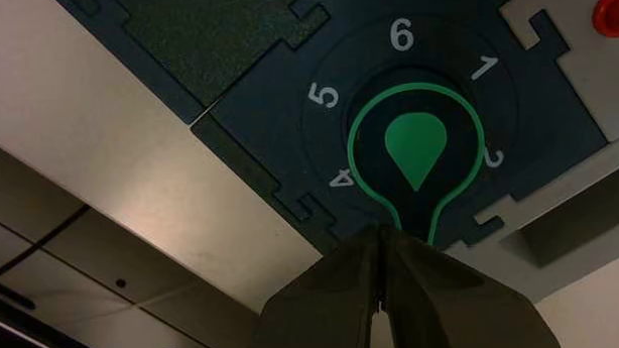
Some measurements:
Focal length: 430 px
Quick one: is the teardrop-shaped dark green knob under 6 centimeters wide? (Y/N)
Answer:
Y.
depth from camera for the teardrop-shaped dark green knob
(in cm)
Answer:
It's 12.9 centimeters away.
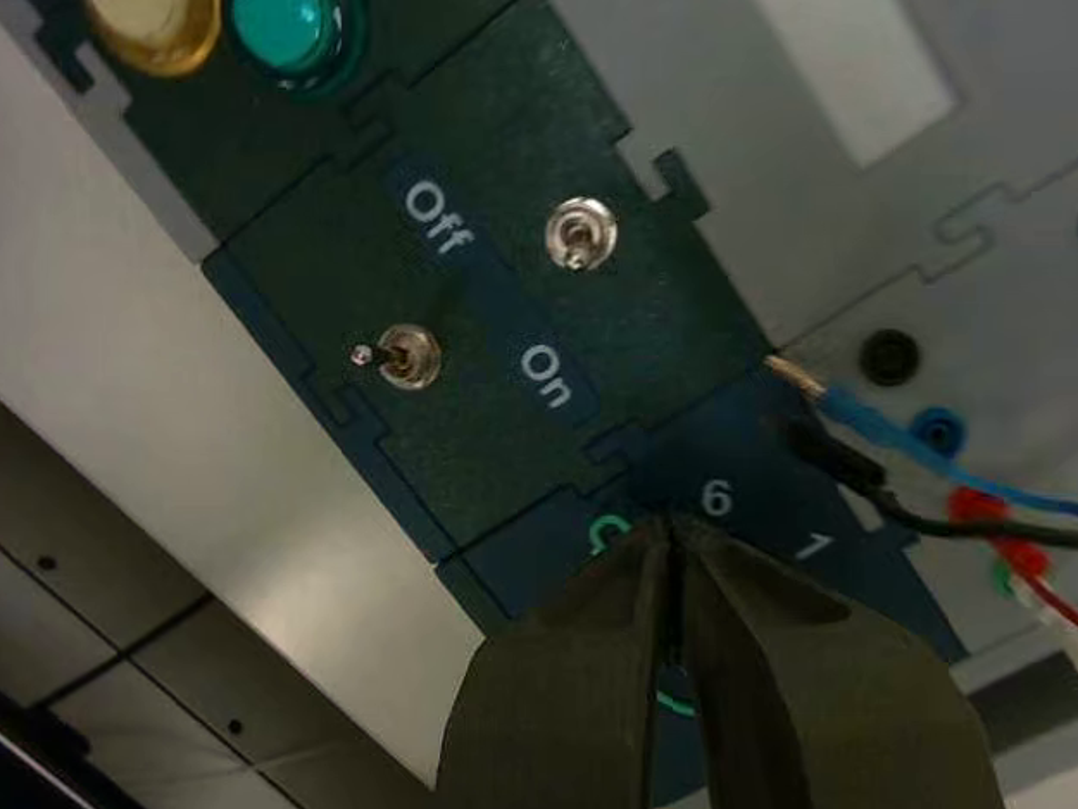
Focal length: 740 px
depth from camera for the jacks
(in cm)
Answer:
It's 17.5 centimeters away.
